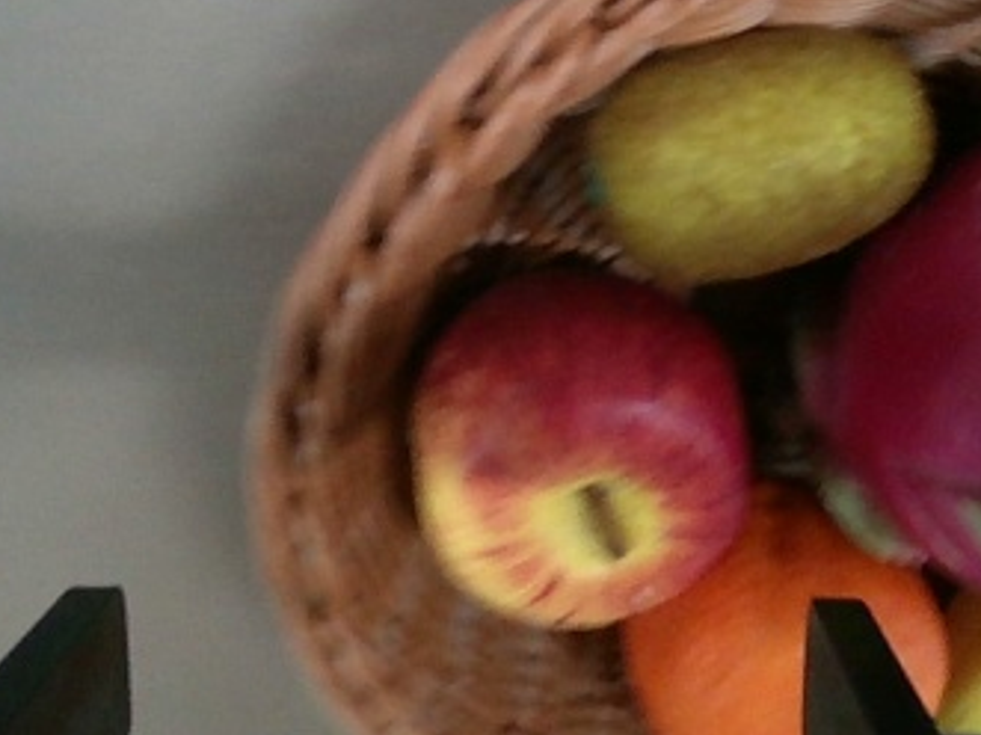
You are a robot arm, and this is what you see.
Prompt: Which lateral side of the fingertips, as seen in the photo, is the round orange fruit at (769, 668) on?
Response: right

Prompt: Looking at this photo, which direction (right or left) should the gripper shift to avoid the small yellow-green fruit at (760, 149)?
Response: left

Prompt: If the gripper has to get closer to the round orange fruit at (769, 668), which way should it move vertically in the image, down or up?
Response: down

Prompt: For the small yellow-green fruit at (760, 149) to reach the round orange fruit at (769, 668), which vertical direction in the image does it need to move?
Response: down

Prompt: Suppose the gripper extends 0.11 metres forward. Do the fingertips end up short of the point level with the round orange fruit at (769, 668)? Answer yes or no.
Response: no

